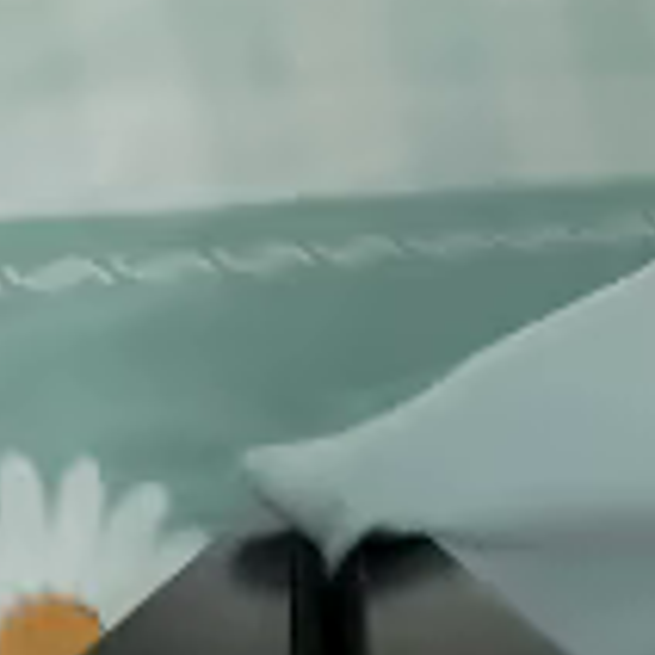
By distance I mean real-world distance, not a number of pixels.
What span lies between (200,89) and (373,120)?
62mm

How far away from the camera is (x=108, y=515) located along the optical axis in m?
0.441

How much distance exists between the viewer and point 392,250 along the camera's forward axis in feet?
1.648

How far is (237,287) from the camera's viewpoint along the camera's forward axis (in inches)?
18.80

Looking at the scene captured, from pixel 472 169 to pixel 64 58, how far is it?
5.77 inches

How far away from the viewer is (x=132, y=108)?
48.2 centimetres

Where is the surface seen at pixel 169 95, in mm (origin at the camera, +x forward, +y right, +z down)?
(489, -52, -76)

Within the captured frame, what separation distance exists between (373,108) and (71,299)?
0.429ft

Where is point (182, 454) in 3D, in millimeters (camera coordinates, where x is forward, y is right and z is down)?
(455, -44, 39)

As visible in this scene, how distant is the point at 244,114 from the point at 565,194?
0.403 ft

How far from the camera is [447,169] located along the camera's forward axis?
0.520 meters

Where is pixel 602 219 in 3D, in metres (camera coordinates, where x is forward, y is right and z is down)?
(0.539, 0.100, -0.039)

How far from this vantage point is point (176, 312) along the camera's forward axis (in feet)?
1.533

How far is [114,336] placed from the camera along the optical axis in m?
0.458

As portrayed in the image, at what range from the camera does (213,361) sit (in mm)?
467

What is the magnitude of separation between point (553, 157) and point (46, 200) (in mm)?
187

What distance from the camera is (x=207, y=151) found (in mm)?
488

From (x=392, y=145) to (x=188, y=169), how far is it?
7.5cm
